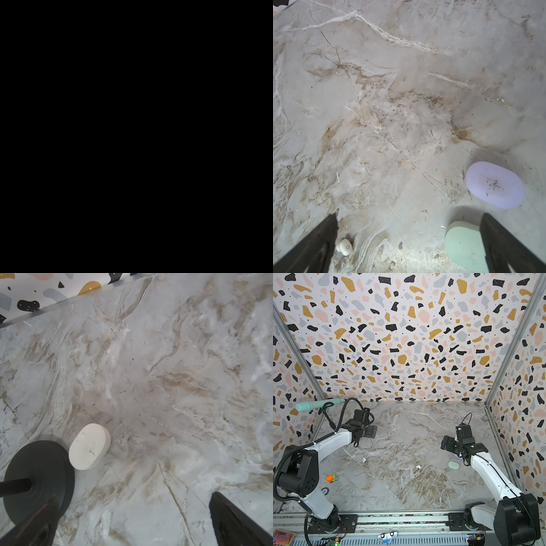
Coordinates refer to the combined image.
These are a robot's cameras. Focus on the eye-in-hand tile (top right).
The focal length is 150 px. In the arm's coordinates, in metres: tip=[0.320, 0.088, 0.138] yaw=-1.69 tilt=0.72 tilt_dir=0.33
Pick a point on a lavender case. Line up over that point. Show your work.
Lavender case: at (495, 184)
Spot straight below the gripper: (439, 189)
Error right in the picture ≈ 0.065 m
Error up in the picture ≈ 0.013 m
Picture right, in the arm's axes = (cos(yaw), sin(yaw)) = (cos(-1.69), sin(-1.69)) = (-0.119, -0.993)
Picture up, in the arm's axes = (-sin(yaw), cos(yaw)) = (0.993, -0.119)
Move = error right × picture right + error up × picture up = 0.065 × (-0.119, -0.993) + 0.013 × (0.993, -0.119) = (0.005, -0.066) m
New position = tip + move = (0.320, 0.088) + (0.005, -0.066) = (0.325, 0.022) m
Distance to move = √(0.005² + (-0.066)²) = 0.066 m
Lined up already (within 0.02 m)? 0.066 ≥ 0.02, so no
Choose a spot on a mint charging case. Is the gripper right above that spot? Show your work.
Mint charging case: at (463, 245)
Spot straight below the gripper: (439, 189)
Error right in the picture ≈ 0.028 m
Error up in the picture ≈ -0.051 m
Picture right, in the arm's axes = (cos(yaw), sin(yaw)) = (cos(-1.69), sin(-1.69)) = (-0.119, -0.993)
Picture up, in the arm's axes = (-sin(yaw), cos(yaw)) = (0.993, -0.119)
Move = error right × picture right + error up × picture up = 0.028 × (-0.119, -0.993) + (-0.051) × (0.993, -0.119) = (-0.054, -0.022) m
New position = tip + move = (0.320, 0.088) + (-0.054, -0.022) = (0.266, 0.066) m
Distance to move = √((-0.054)² + (-0.022)²) = 0.058 m
Lined up (within 0.02 m)? 0.058 ≥ 0.02, so no
